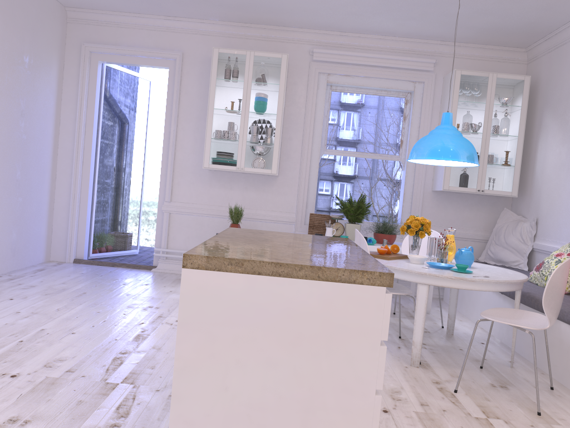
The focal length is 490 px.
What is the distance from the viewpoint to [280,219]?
18.9 feet

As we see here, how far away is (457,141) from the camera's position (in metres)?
3.78

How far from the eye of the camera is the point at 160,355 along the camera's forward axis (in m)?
3.01

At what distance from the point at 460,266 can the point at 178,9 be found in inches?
159

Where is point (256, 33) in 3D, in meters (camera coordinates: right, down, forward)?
(-0.33, -2.08, 5.69)

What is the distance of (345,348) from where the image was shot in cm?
153

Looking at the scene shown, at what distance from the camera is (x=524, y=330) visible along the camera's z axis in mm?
2752

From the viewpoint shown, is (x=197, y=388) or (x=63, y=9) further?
(x=63, y=9)

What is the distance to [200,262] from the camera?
152cm

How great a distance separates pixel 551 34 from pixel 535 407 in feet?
13.0

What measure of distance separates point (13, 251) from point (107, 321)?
2082 millimetres

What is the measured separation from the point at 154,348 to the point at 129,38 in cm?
399

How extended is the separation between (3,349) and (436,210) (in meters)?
4.55

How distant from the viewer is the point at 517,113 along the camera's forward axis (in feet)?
17.5

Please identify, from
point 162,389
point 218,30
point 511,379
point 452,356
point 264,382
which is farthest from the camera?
point 218,30

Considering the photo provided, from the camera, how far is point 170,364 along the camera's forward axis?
113 inches

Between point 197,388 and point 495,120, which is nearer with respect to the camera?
point 197,388

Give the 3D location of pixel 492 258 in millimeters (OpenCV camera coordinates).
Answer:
(2281, 493, 5430)

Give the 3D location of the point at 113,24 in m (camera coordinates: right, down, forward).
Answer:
(-1.98, -2.19, 5.70)

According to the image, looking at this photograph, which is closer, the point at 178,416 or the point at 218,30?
the point at 178,416

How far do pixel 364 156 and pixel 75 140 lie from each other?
11.1 ft

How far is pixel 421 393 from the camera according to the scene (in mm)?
2794

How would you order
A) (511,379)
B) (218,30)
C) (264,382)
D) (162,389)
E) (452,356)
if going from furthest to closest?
(218,30), (452,356), (511,379), (162,389), (264,382)
